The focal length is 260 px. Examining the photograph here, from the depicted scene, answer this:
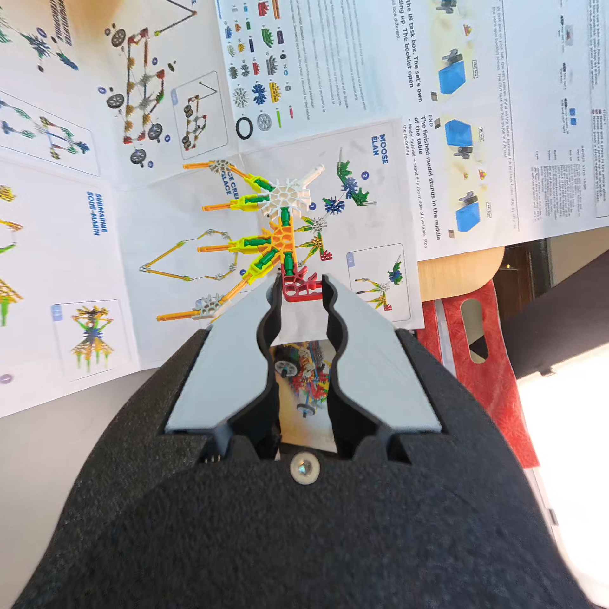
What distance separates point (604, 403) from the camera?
0.267m

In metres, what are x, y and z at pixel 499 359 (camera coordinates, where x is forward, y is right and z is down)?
(0.229, 0.174, 0.049)

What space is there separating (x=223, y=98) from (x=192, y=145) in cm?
5.0

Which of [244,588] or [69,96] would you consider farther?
[69,96]

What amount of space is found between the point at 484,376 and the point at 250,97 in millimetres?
331

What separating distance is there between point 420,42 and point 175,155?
0.845ft

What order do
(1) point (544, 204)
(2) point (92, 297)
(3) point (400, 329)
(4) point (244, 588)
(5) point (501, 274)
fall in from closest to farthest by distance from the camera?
(4) point (244, 588) < (3) point (400, 329) < (2) point (92, 297) < (1) point (544, 204) < (5) point (501, 274)

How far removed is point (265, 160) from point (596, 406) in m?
0.425

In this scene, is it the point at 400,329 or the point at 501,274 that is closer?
the point at 400,329

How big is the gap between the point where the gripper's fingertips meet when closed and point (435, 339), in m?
0.197

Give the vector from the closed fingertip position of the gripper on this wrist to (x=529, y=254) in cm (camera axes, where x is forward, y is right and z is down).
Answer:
(259.4, 241.6, -52.6)

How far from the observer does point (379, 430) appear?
2.50 inches

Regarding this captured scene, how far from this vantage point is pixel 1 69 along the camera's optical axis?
0.198 m

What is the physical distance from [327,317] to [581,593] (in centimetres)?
21.7

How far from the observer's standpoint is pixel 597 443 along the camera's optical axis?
0.880 feet

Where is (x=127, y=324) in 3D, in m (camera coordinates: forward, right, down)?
(0.258, -0.179, 0.021)

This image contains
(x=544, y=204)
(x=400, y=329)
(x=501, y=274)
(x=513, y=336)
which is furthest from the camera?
(x=501, y=274)

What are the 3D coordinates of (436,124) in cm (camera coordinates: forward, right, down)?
(25.0, 12.9, -17.6)

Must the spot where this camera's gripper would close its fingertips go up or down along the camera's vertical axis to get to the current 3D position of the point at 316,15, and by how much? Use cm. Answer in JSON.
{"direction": "up", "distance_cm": 23.9}

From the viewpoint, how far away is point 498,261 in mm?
269

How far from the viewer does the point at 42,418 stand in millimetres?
194

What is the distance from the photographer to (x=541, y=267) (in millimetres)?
2577

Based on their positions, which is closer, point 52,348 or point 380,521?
point 380,521

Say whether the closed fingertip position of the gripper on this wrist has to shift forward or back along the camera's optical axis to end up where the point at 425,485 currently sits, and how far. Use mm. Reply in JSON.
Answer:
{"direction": "back", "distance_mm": 103}

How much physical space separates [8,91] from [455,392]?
35.8 centimetres

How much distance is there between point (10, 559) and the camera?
0.171 meters

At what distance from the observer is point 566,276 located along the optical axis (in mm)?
2376
